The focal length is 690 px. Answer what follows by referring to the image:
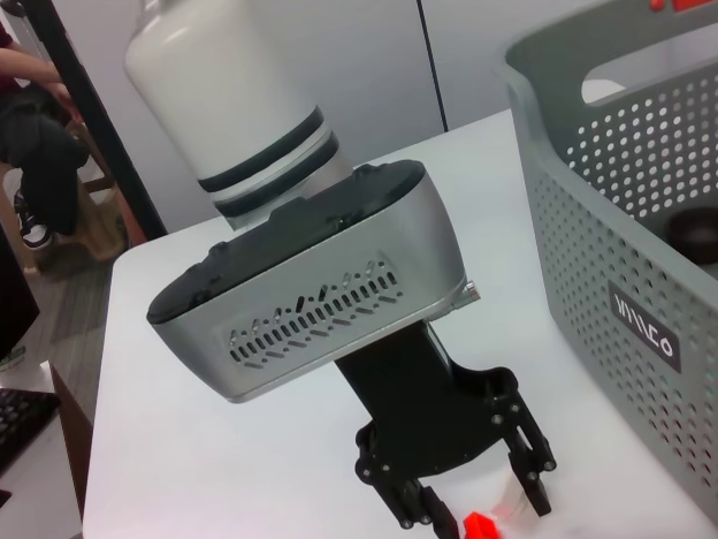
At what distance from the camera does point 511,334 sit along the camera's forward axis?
49.8 cm

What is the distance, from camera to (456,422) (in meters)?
0.29

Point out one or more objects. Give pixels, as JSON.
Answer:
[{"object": "block", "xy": [482, 526]}]

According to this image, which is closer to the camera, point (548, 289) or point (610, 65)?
point (548, 289)

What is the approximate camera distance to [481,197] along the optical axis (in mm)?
660

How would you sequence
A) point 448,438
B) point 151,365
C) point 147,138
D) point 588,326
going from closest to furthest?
point 448,438 < point 588,326 < point 151,365 < point 147,138

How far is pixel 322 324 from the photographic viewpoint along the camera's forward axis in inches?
9.27

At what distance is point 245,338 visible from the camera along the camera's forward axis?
0.24 m

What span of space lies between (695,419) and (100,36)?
704 millimetres

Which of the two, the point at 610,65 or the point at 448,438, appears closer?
the point at 448,438

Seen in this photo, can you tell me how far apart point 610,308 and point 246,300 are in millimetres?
209

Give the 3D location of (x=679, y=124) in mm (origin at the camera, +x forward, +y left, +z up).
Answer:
(478, -219, 99)

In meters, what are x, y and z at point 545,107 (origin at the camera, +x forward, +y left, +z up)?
(0.446, -0.119, 0.103)

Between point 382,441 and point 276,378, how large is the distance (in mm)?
71

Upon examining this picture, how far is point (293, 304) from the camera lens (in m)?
0.23

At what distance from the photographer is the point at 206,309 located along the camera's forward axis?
23.3 centimetres

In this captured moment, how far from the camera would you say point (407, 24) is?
2.760ft

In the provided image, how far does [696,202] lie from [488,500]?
27.6 centimetres
